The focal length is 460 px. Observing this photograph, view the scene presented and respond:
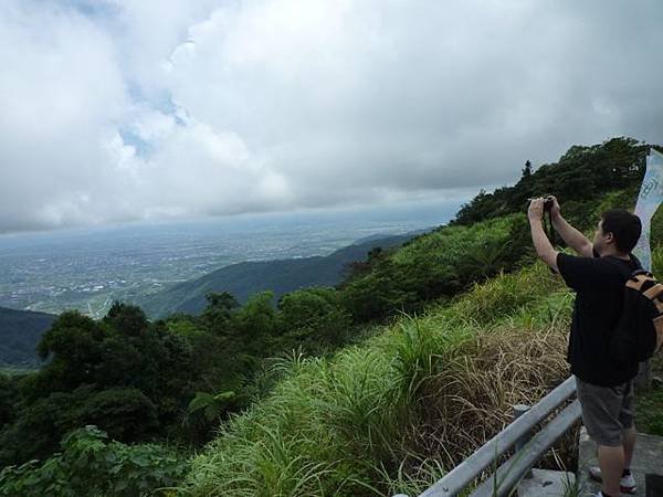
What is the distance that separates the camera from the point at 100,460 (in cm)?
322

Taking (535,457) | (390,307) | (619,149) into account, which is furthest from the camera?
(619,149)

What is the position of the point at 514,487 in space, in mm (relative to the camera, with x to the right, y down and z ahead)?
(803, 1051, 2000)

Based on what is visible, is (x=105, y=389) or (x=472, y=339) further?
(x=105, y=389)

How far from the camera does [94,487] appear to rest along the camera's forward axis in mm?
3225

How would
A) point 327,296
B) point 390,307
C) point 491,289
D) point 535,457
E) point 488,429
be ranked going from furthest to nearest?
point 327,296 → point 390,307 → point 491,289 → point 488,429 → point 535,457

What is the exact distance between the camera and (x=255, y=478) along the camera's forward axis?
290 centimetres

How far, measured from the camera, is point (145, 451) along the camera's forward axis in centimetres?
361

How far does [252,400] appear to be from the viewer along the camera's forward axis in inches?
251

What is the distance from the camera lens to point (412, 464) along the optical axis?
2.89 metres

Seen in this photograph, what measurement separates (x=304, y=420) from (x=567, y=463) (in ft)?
6.02

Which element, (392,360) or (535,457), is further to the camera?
(392,360)

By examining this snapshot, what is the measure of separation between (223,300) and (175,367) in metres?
6.87

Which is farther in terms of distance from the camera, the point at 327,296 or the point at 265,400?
the point at 327,296

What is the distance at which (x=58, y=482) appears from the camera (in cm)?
315

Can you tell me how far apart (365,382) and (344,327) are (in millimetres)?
6100

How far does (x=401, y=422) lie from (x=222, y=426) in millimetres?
3123

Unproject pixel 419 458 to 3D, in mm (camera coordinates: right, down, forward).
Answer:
(552, 1324, 2863)

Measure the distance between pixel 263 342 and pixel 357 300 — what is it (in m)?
2.36

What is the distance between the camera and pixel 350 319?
32.9 ft

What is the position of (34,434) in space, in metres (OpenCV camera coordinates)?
(-6.08, 3.82, 9.34)

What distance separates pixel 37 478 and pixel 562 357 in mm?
3952

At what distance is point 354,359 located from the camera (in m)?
4.27
